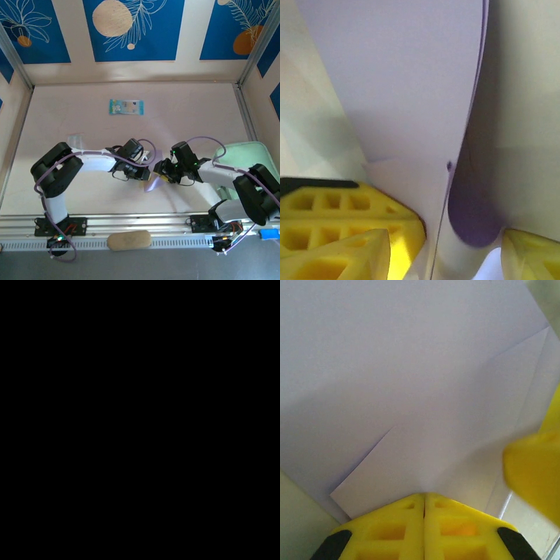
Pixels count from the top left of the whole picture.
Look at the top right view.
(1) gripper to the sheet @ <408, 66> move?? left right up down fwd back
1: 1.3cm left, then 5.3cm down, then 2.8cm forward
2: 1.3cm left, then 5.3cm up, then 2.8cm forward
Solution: 2
